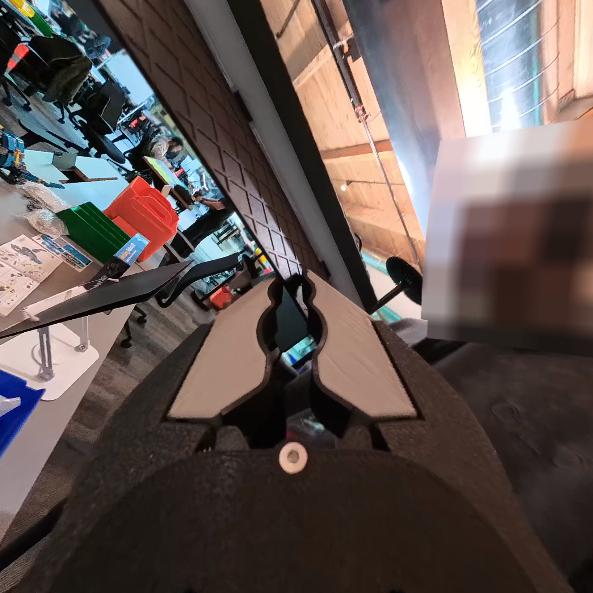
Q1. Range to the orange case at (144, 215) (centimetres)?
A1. Depth: 125.7 centimetres.

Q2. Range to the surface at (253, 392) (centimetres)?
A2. Depth: 6.9 centimetres.

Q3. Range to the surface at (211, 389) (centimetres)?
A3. Depth: 7.0 centimetres.

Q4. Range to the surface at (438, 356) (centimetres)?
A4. Depth: 32.0 centimetres.

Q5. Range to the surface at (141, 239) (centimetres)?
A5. Depth: 103.7 centimetres.

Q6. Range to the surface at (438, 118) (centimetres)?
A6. Depth: 160.6 centimetres.

